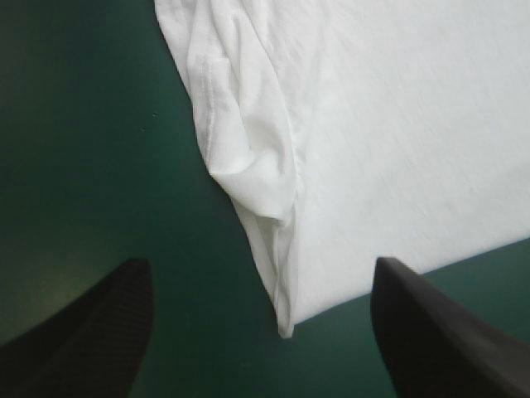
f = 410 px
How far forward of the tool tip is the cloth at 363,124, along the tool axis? Looks like 19.8 cm.
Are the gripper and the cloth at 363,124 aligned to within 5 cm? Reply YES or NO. NO.
